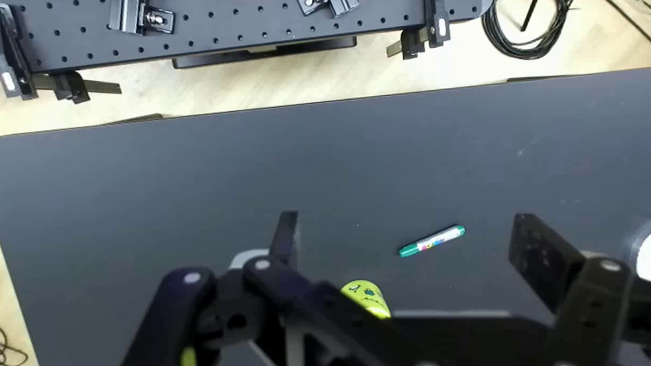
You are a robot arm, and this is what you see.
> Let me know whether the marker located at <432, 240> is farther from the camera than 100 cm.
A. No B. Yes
A.
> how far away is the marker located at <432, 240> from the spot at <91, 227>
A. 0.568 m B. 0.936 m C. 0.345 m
A.
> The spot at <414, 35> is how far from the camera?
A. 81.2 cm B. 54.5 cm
B.
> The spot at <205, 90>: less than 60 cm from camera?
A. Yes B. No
B.
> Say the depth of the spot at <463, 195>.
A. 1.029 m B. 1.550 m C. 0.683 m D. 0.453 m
C.
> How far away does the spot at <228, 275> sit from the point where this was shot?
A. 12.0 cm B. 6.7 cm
A.
